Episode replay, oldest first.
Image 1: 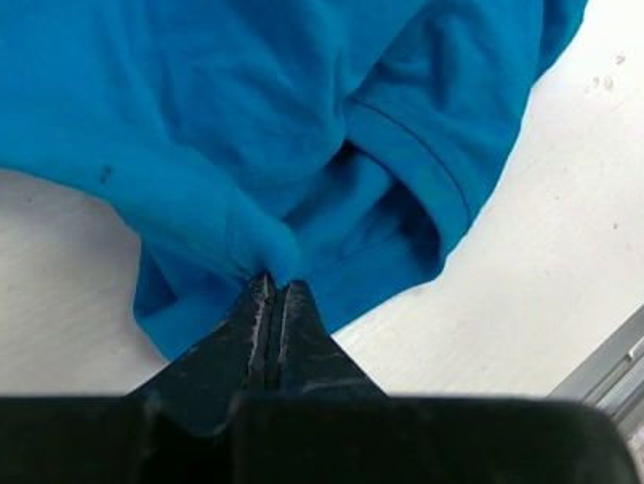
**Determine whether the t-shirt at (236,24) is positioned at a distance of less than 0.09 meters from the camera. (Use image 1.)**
no

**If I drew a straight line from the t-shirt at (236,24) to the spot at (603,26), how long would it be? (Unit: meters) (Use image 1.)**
Estimated: 0.205 meters.

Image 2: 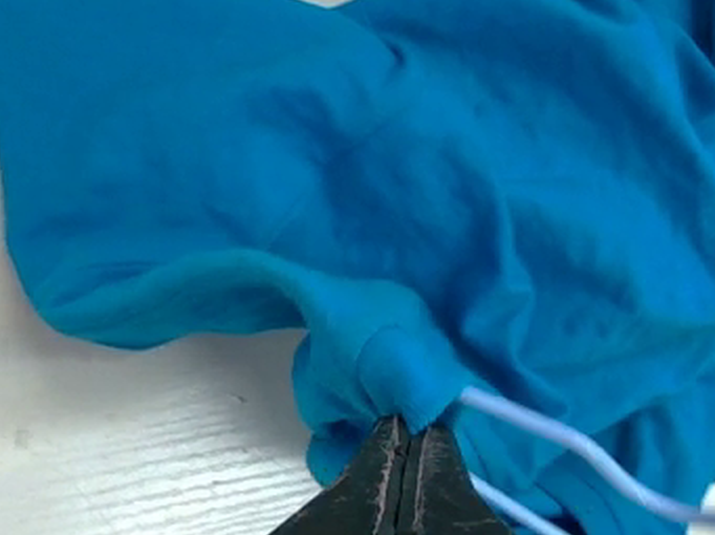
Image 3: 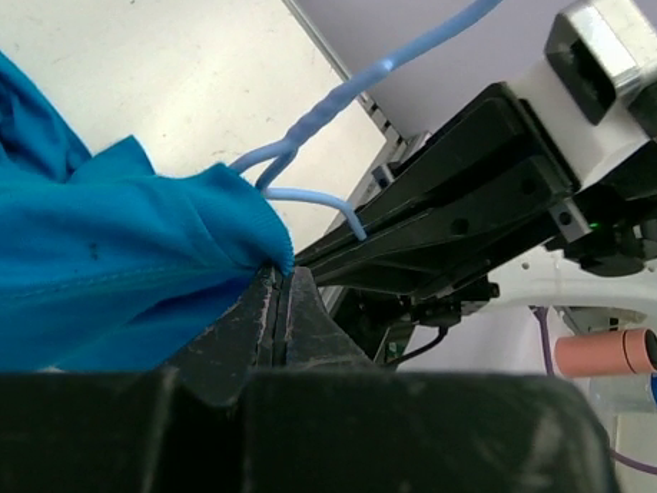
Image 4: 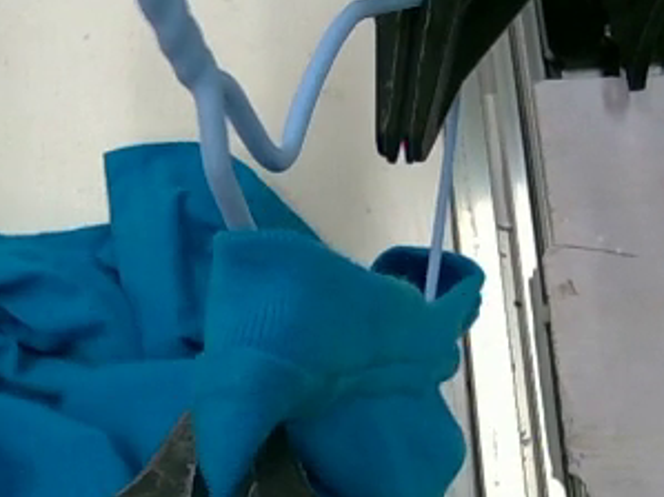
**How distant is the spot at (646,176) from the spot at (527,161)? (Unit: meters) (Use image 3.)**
0.093 meters or so.

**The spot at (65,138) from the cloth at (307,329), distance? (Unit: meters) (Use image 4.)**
Roughly 0.368 meters in a straight line.

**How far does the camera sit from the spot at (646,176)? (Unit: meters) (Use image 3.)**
About 0.291 meters from the camera.

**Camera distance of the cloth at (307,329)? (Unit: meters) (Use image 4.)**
It's 0.125 meters away.

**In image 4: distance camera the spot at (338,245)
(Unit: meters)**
0.440 meters or so.

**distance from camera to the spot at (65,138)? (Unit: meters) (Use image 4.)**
Maybe 0.459 meters.

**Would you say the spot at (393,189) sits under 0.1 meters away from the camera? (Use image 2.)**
no

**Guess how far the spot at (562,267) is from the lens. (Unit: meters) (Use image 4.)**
Depth: 0.435 meters.

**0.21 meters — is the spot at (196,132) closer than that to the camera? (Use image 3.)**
no

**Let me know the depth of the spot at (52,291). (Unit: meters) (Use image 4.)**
I'd estimate 0.383 meters.

